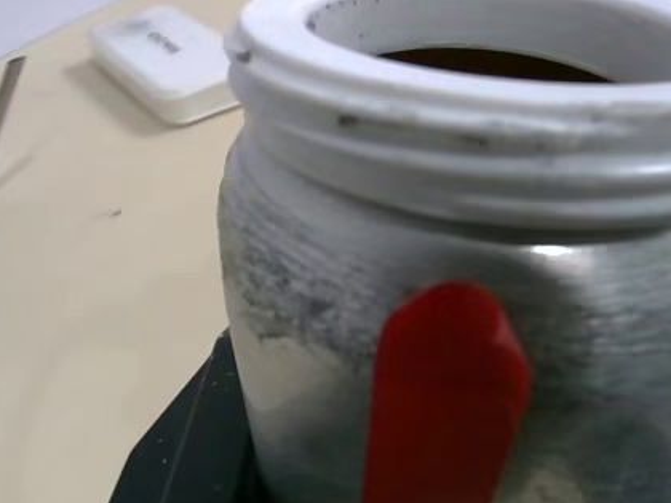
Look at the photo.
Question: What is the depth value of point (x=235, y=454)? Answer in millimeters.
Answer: 64

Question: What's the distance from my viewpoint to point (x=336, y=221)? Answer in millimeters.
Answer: 52

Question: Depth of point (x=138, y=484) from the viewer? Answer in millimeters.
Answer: 62

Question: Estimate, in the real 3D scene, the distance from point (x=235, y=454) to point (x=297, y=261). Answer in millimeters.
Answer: 23

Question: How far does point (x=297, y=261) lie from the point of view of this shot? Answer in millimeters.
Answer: 54

